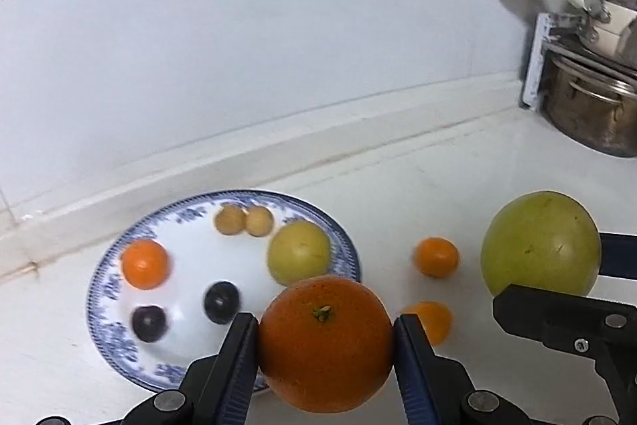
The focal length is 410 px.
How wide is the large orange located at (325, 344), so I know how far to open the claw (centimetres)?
~3.7 centimeters.
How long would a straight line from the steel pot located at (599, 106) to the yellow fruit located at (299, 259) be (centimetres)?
~48.0 centimeters.
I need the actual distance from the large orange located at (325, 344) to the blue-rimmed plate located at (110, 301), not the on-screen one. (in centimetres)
~25.5 centimeters.
